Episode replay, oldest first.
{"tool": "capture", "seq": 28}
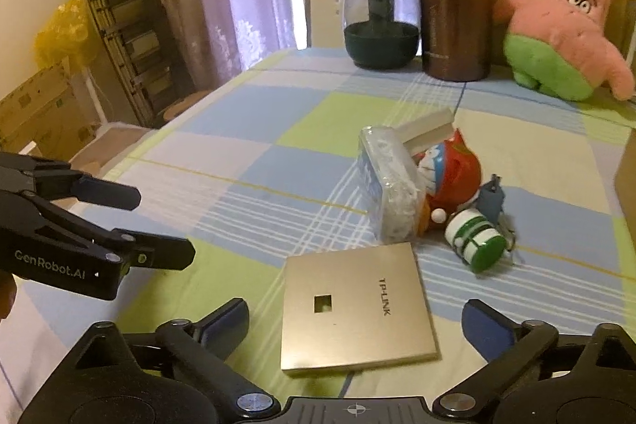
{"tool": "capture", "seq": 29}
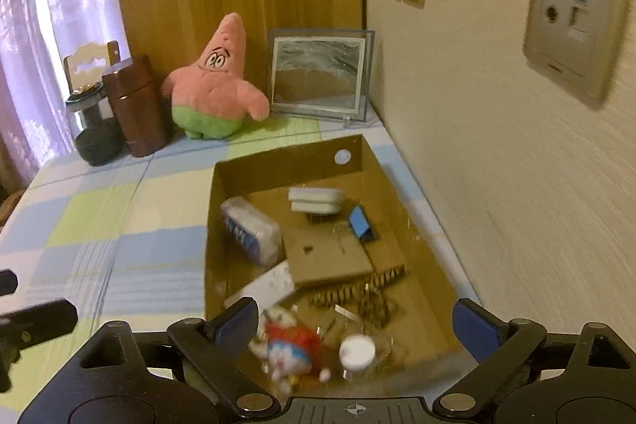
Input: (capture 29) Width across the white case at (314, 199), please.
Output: 33 mm
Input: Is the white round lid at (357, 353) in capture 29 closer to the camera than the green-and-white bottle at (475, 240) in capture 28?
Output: no
